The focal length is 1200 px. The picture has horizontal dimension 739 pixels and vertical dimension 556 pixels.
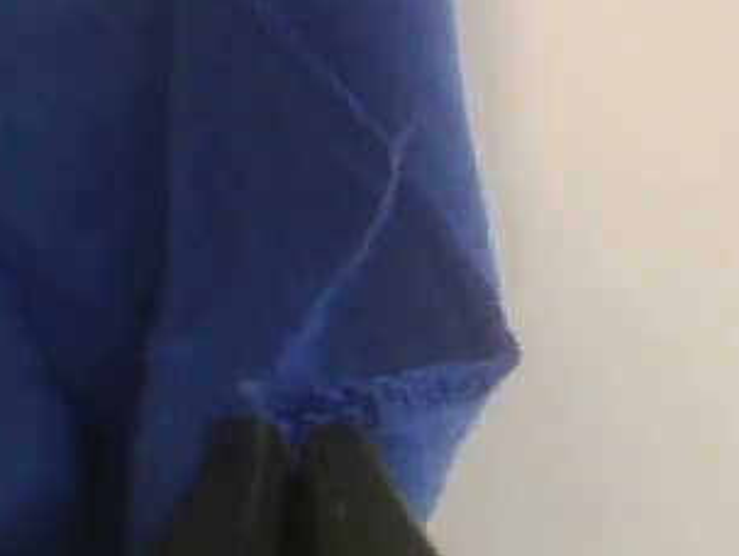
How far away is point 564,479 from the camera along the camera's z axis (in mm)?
252

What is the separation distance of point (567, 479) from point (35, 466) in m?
0.108

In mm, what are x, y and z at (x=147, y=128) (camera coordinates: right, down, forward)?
(-50, -33, 264)

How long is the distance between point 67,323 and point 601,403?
0.113m

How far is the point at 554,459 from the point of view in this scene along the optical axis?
0.830 ft

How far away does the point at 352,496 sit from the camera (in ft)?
0.330

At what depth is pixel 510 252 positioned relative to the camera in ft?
0.864

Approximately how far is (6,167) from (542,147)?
12.0 centimetres

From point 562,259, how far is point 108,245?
98 millimetres

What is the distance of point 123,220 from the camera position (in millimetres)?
259

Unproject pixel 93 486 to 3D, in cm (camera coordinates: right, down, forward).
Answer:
(-5.6, 4.2, 24.5)

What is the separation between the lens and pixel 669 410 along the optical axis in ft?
0.840

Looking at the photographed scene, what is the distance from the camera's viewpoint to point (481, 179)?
0.267m

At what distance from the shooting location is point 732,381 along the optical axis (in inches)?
10.16

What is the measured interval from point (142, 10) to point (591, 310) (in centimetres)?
12.0

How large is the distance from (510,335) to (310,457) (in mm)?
152

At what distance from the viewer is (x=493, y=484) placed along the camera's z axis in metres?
0.251

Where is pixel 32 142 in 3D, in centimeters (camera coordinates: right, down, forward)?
(-7.5, -3.0, 26.4)
